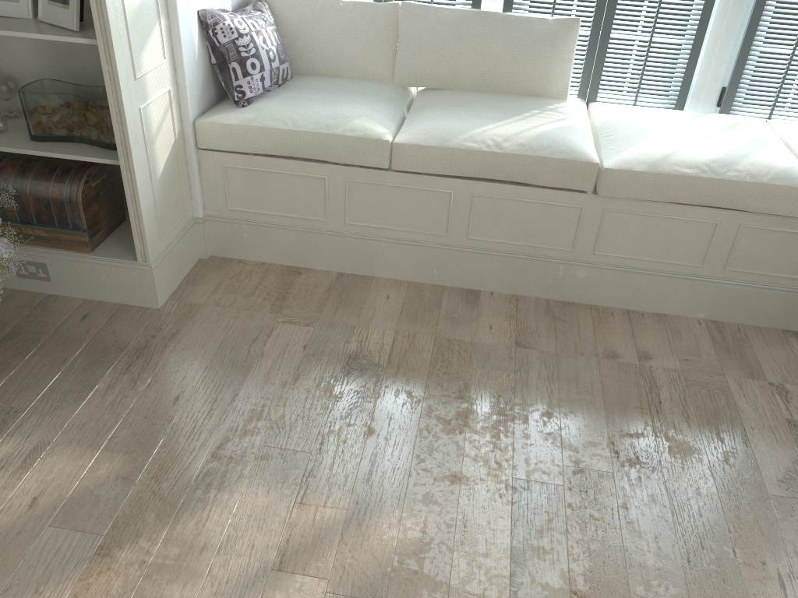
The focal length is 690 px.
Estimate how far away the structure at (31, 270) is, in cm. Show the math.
Opposite edges: (16, 273), (50, 278)
True span ≈ 13.5 cm
Span in pixels = sqrt((50 - 16)^2 + (278 - 273)^2) = 34 px
Depth = focal length * true span / span in pixels = 690 * 13.5 / 34 = 274.0 cm
